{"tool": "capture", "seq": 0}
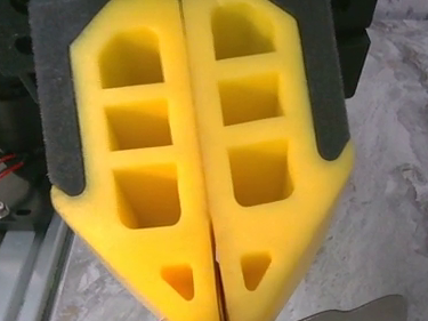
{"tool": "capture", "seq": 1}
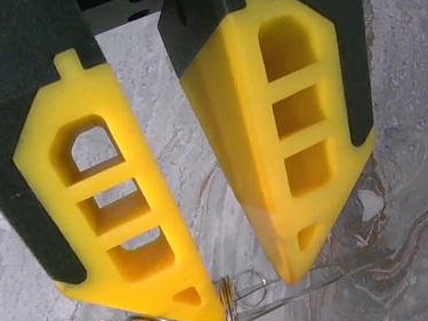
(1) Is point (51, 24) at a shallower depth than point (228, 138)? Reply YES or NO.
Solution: YES
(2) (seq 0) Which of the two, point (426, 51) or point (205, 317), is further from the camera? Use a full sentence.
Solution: Of point (426, 51) and point (205, 317), the one with the larger depth is point (426, 51).
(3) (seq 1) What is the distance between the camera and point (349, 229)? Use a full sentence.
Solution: The distance from the camera to point (349, 229) is 11.4 inches.
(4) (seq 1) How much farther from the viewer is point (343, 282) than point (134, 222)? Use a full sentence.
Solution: The extra depth of point (343, 282) over point (134, 222) is 7.8 inches.
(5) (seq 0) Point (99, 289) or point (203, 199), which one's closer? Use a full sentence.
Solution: From the camera's viewpoint, the closer of point (203, 199) and point (99, 289) is point (203, 199).
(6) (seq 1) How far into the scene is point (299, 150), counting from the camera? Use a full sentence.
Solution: In camera coordinates, point (299, 150) has a depth of 3.4 inches.
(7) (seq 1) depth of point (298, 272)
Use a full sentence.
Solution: The scene depth at point (298, 272) is 3.9 inches.
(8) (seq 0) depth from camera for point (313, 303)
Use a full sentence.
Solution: Point (313, 303) lies at roughly 11.3 inches from the camera.
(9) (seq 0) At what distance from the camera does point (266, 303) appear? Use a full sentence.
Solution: From the lens, point (266, 303) is about 2.7 inches away.
